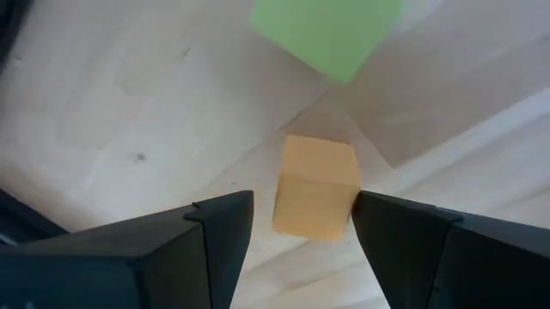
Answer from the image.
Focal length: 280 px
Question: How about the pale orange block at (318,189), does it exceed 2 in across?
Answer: no

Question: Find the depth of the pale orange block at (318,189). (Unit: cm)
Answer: Its depth is about 10.1 cm.

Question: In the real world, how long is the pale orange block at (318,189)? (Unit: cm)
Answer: Somewhere around 4.2 cm.

